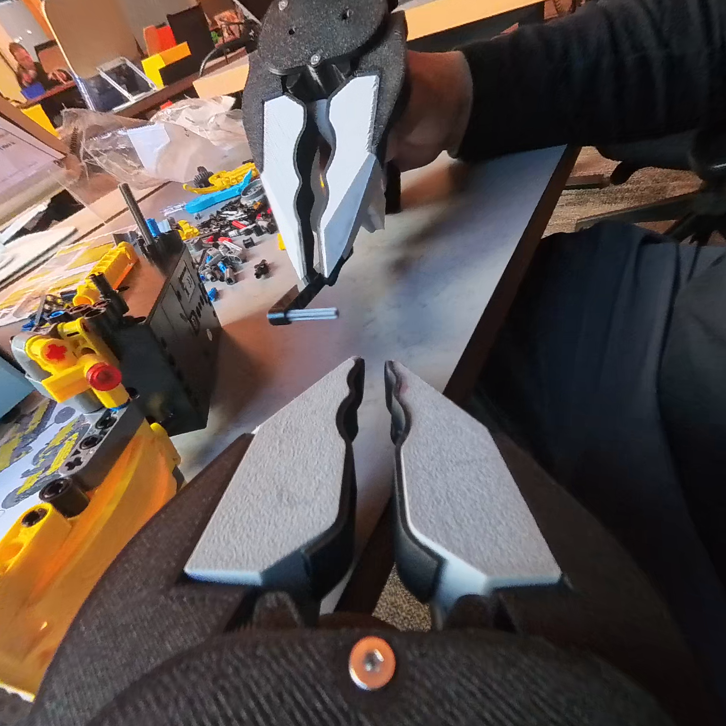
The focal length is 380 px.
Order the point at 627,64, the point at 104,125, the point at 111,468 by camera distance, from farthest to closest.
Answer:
the point at 104,125, the point at 627,64, the point at 111,468

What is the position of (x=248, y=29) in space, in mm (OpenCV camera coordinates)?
(-965, -2803, 3588)

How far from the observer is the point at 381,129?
7.67 inches

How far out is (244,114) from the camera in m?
0.23

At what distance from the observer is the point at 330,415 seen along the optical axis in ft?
0.33

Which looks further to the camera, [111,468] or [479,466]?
[111,468]

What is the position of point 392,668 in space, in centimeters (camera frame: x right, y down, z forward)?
(0.4, 4.0, 4.6)

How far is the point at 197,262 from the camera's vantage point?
364mm

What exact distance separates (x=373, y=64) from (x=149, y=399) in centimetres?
19.3

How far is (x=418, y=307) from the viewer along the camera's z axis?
21.5 cm

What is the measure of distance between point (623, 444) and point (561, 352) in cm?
8.4

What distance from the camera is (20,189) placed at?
49.5 centimetres

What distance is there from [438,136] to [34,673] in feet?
1.08

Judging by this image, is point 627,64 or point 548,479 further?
point 627,64

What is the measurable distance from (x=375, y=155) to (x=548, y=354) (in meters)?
0.17

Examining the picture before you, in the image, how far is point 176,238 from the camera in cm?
22.8

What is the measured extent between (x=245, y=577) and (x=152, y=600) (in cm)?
1.4

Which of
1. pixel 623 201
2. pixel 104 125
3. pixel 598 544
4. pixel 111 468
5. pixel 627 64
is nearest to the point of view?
pixel 598 544

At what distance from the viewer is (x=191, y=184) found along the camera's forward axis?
1.827ft

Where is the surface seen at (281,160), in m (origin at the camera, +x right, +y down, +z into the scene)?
(-0.042, -0.103, 0.212)

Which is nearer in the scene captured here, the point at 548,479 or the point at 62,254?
the point at 548,479

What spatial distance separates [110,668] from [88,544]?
0.168ft

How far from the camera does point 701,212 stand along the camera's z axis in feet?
3.02
